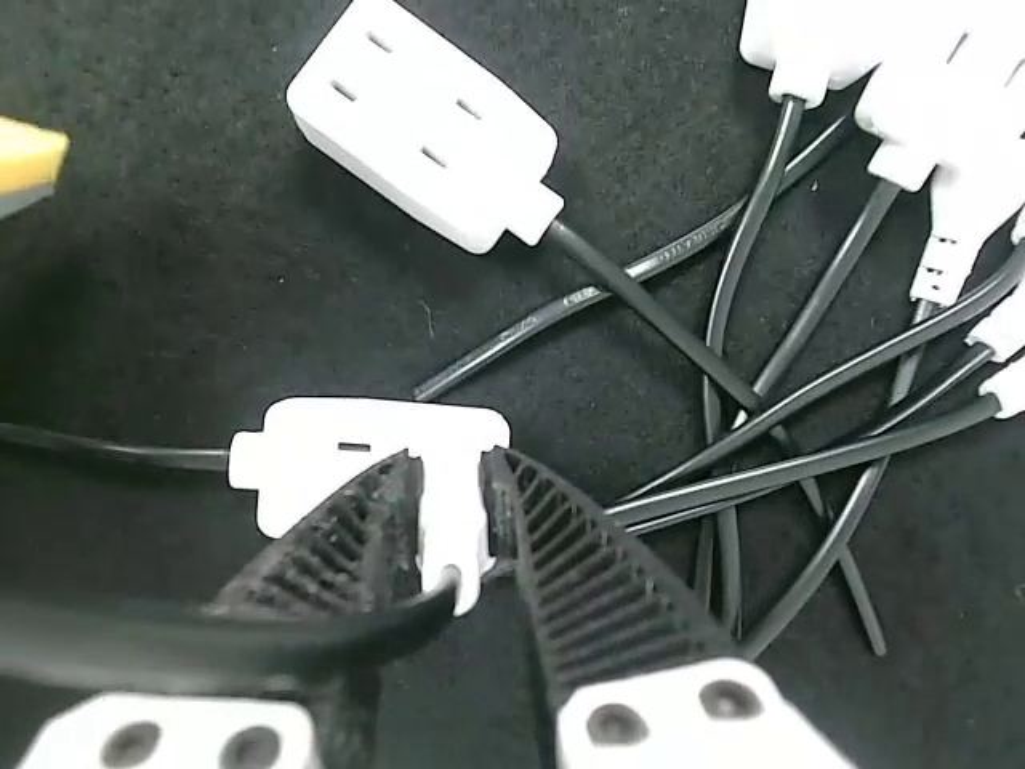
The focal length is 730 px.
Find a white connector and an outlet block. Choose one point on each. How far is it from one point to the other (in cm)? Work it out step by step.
White connector: at (369, 449), depth ≈ 14.6 cm
Outlet block: at (425, 144), depth ≈ 14.5 cm
Difference in the image plane ≈ 6.2 cm
Depth difference = 14.6 − 14.5 = 0.1 cm
Total distance = √(difference in the image plane² + depth difference²) = √(6.2² + 0.1²) = 6.2 cm
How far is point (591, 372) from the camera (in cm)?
16.9
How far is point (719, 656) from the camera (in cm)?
8.4
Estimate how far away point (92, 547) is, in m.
0.162
